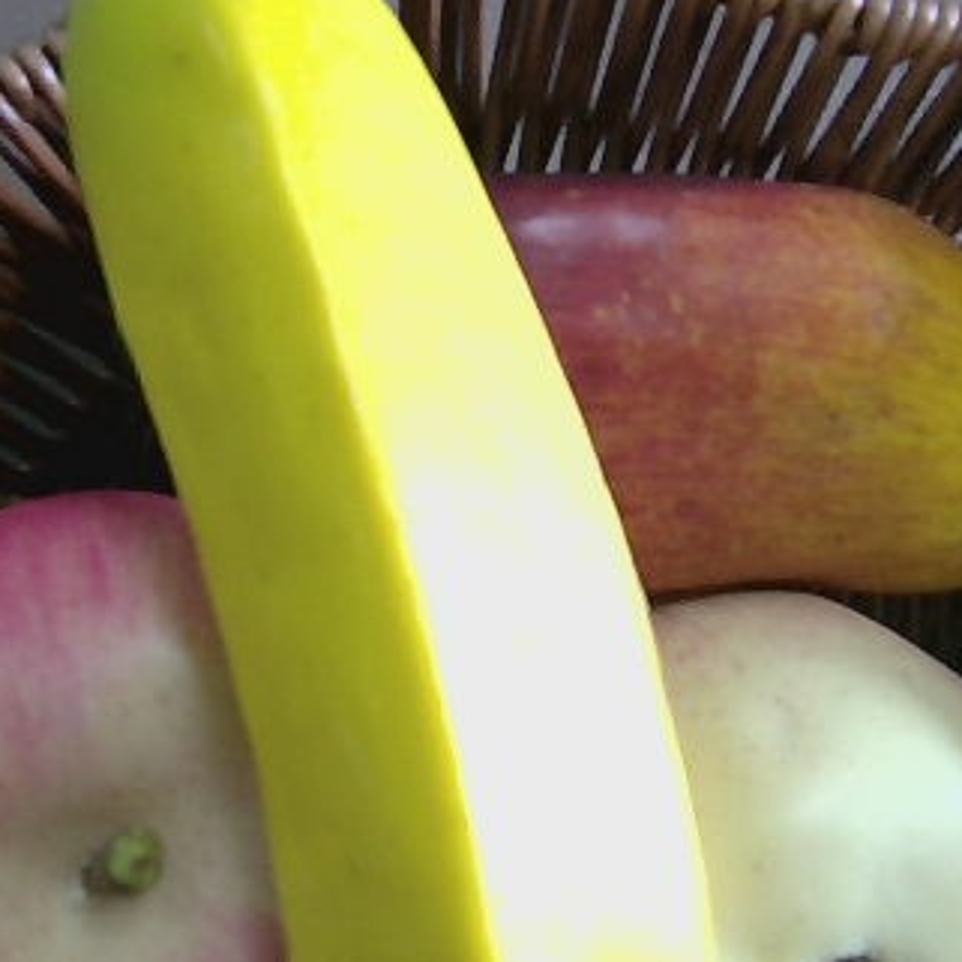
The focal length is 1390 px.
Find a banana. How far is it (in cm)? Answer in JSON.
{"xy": [430, 606], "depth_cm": 11.1}
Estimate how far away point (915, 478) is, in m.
0.166
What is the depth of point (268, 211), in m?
0.117
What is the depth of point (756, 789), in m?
0.148
